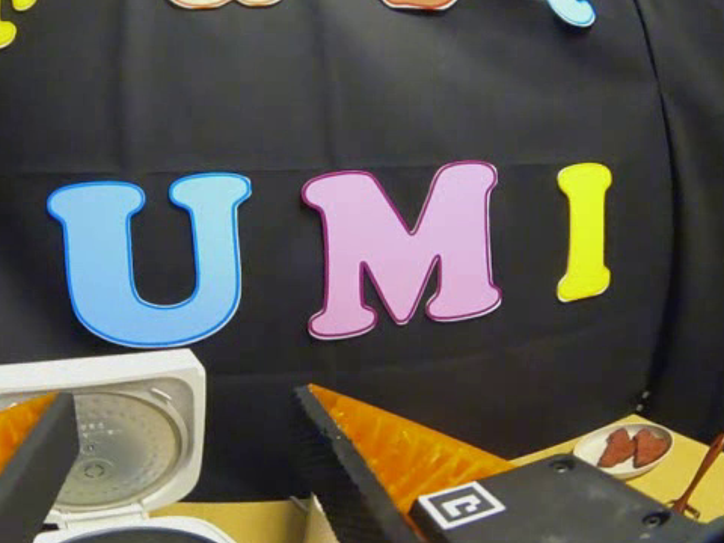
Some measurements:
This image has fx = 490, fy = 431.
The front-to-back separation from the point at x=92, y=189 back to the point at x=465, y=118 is 15.0 centimeters.
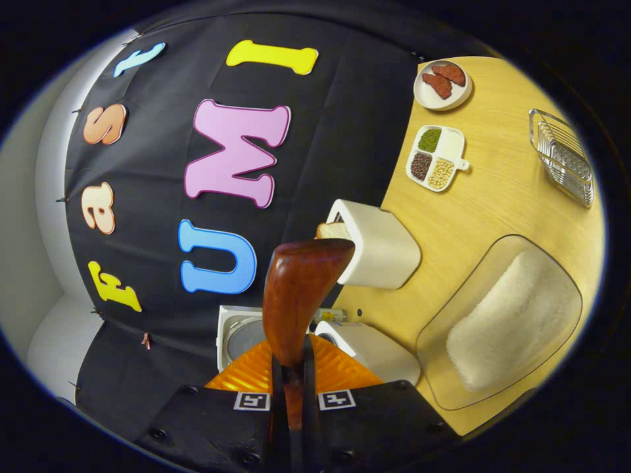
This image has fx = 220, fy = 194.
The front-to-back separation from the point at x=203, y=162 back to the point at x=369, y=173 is 9.5 centimeters.
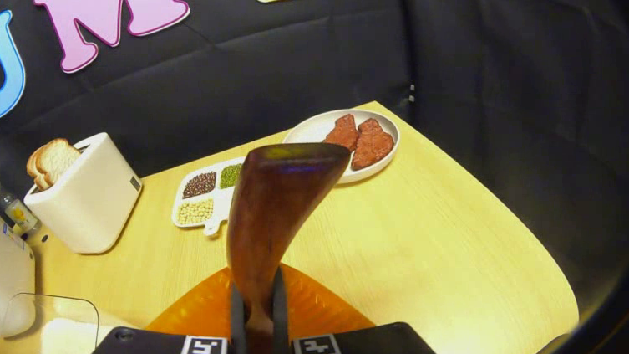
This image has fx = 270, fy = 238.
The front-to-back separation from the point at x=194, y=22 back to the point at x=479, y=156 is 24.7 centimeters.
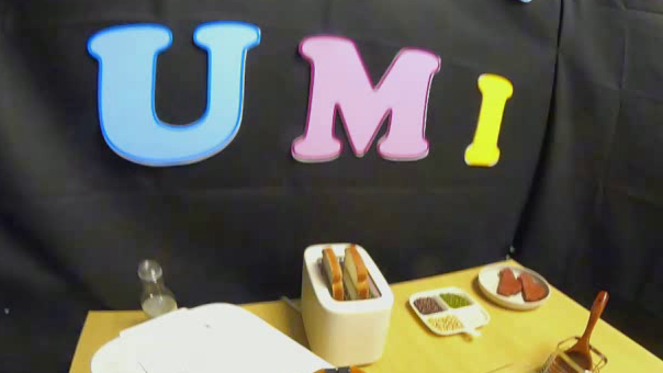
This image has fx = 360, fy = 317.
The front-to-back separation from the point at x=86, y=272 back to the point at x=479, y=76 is 22.3 centimeters.
